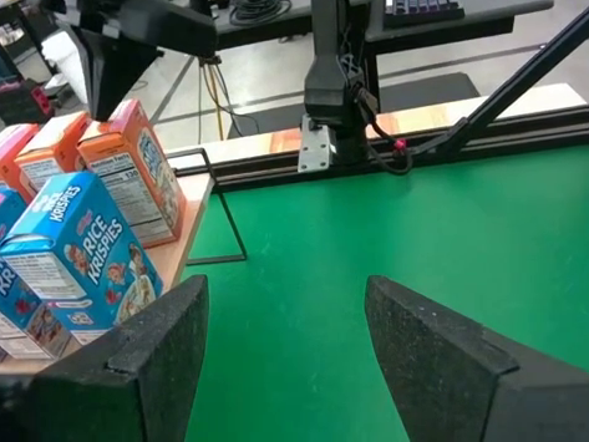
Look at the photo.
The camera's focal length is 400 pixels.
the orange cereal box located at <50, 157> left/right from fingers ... Left: 17.9 centimetres
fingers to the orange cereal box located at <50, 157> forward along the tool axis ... 23.7 centimetres
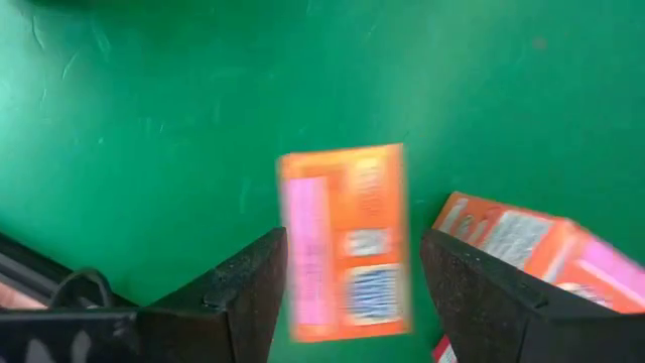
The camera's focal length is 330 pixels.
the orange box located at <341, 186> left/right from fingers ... Left: 0.5 centimetres
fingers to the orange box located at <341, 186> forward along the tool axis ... 1.3 centimetres
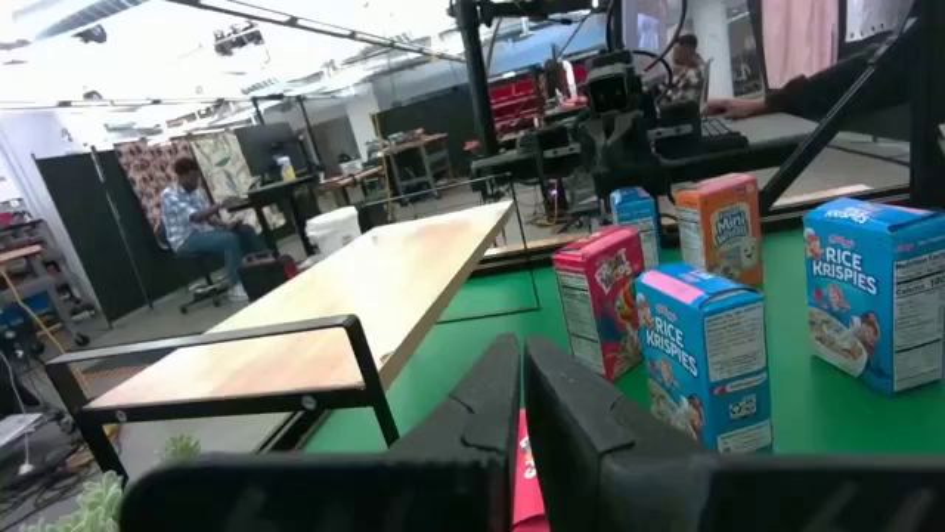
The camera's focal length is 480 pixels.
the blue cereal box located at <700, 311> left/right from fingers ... Right: 11.6 centimetres
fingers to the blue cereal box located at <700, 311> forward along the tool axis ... 15.1 centimetres
